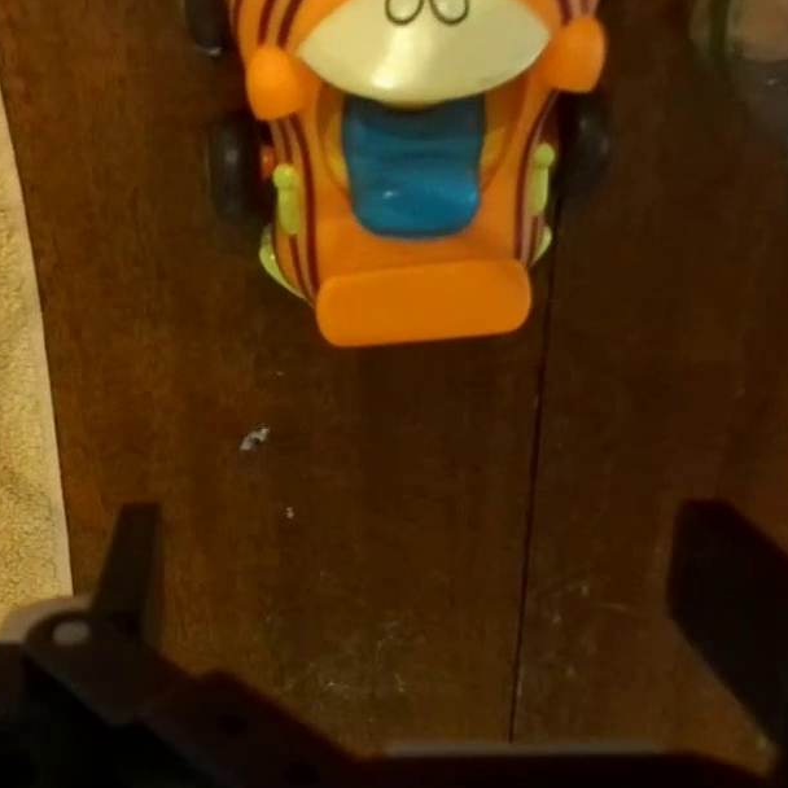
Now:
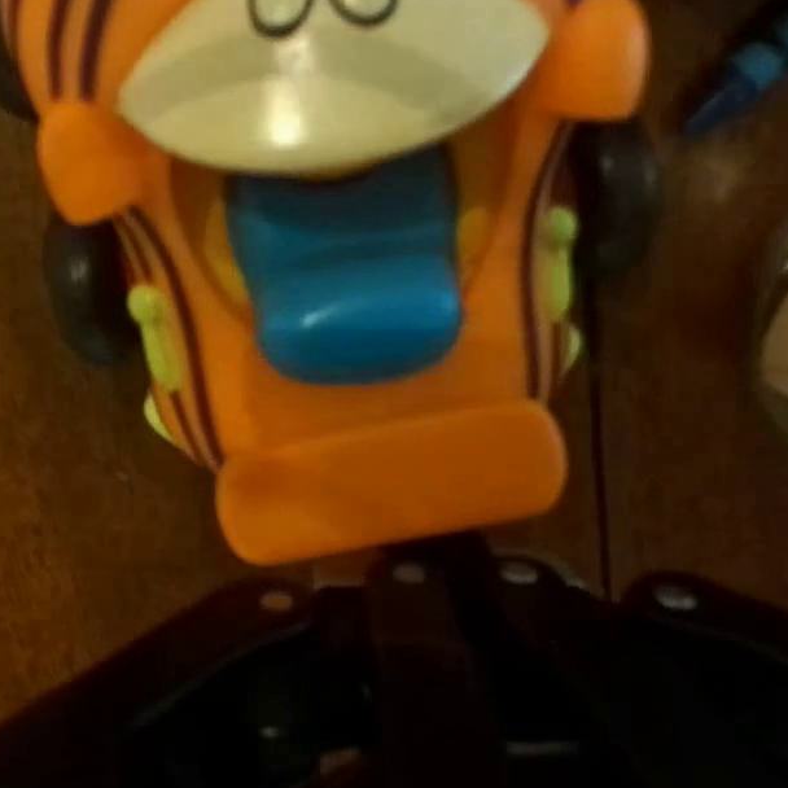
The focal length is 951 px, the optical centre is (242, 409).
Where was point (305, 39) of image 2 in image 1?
moved
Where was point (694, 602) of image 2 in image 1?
on the gripper
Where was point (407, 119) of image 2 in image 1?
moved
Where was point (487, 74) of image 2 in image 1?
moved
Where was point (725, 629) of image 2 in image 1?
on the gripper
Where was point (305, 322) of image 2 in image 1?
moved
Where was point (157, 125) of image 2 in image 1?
moved
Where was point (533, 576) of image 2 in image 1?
on the gripper
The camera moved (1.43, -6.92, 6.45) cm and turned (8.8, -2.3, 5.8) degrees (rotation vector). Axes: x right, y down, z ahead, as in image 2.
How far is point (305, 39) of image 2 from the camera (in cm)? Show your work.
In image 1: it moved, so can't triangulate
Estimated depth ≈ 8.8 cm
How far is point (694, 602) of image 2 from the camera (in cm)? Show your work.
In image 1: it moves with the camera, so can't triangulate
Estimated depth ≈ 12.0 cm
